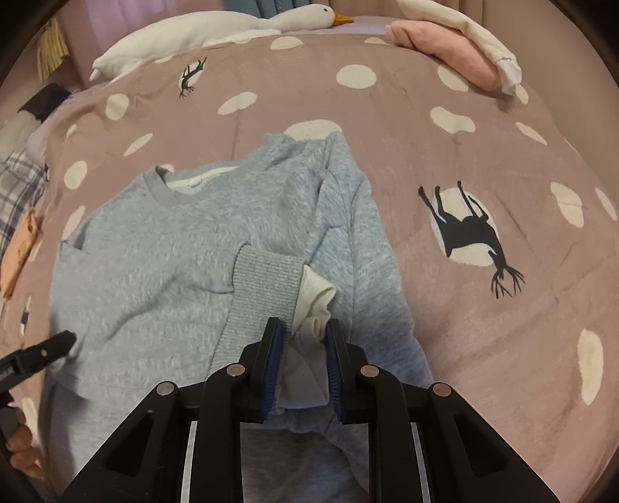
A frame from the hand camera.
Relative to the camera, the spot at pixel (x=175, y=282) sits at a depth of 14.5 cm.
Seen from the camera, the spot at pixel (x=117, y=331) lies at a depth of 13.5 cm.
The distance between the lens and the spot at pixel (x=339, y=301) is 11.9 cm.
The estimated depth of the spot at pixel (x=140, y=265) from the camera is 16.0 cm.
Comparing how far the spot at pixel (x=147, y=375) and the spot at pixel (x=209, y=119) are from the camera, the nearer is the spot at pixel (x=147, y=375).
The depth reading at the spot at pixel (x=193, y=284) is 14.1 cm.
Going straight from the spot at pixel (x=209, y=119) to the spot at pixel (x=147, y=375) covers 35.0 cm.
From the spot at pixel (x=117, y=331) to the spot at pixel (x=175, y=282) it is 6.8 cm.
